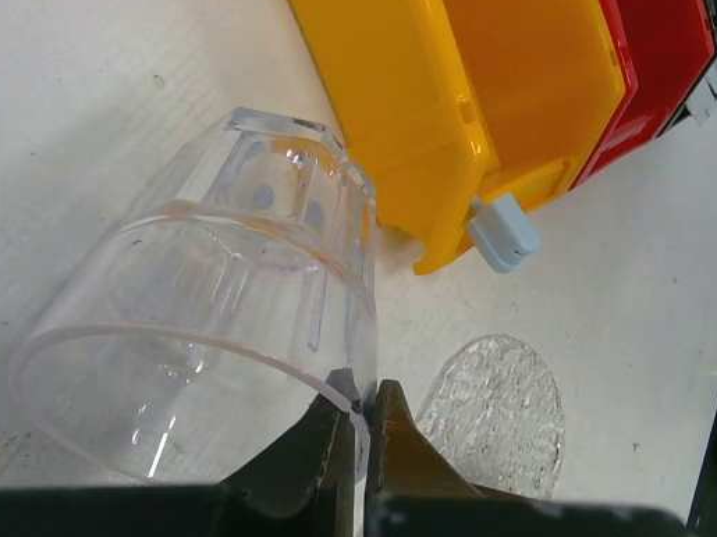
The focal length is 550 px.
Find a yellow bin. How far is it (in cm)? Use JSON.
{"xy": [460, 91], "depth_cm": 18.9}
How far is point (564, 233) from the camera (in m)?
0.360
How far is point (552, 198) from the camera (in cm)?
29.6
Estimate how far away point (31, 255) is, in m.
0.176
